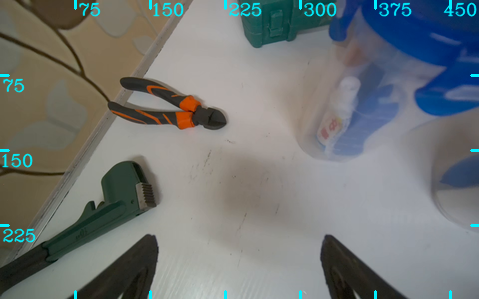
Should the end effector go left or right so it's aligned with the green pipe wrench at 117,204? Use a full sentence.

The green pipe wrench at 117,204 is positioned to the gripper's left.

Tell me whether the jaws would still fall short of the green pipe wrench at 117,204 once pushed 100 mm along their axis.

no

